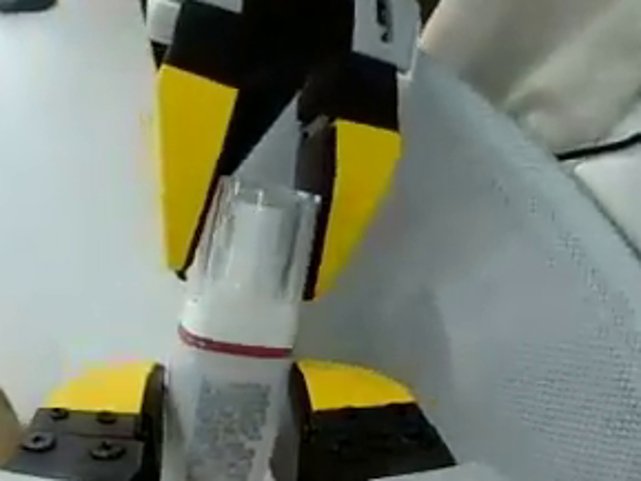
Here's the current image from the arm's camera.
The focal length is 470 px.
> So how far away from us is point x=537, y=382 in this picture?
Looks like 24 cm.
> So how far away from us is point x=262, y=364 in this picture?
Looks like 11 cm.
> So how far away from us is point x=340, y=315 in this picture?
Looks like 35 cm.
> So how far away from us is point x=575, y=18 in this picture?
Looks like 22 cm.
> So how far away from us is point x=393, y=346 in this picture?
Looks like 32 cm.
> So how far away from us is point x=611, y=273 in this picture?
Looks like 22 cm.
